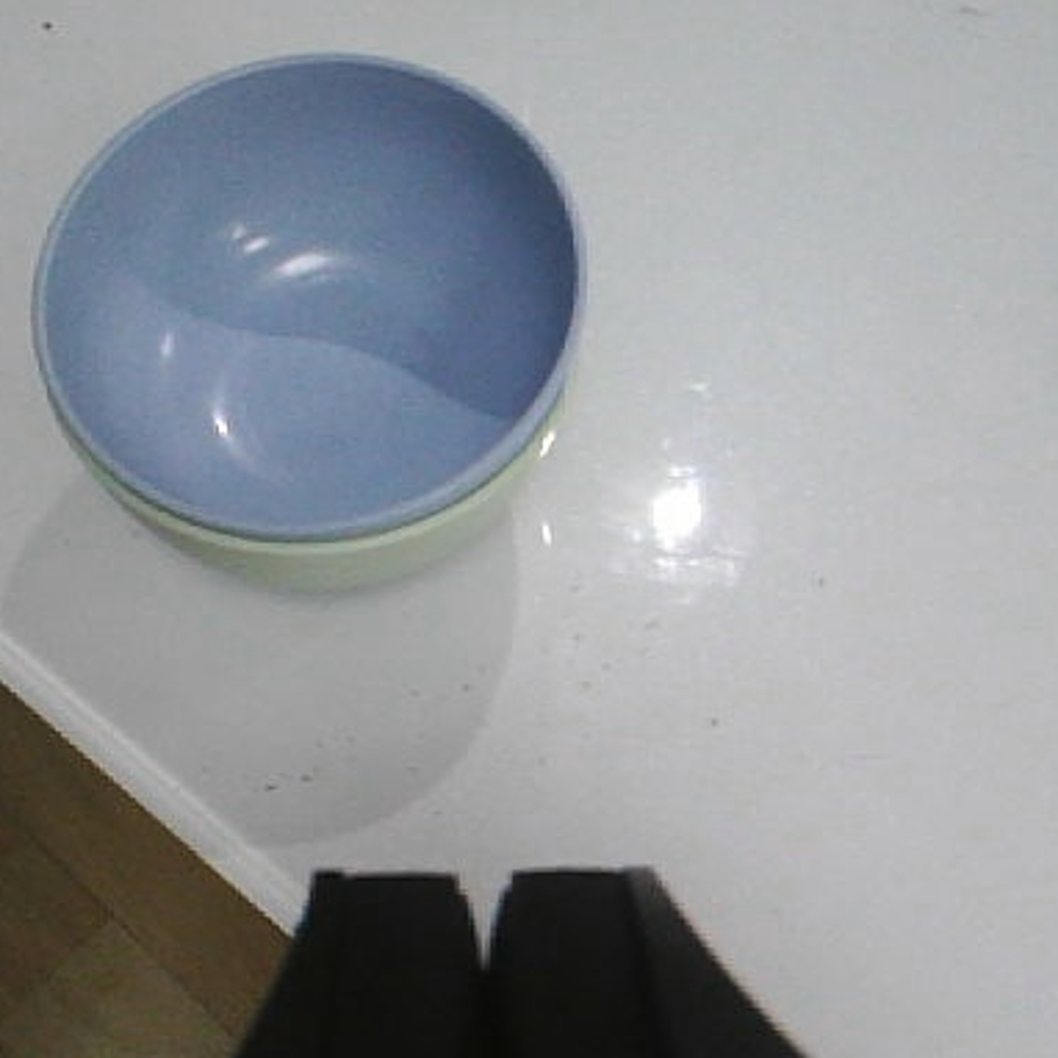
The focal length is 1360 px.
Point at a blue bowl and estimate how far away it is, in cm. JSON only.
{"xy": [311, 278], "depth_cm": 38.9}
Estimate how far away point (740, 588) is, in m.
0.376
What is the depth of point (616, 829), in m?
0.343
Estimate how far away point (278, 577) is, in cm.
33.4
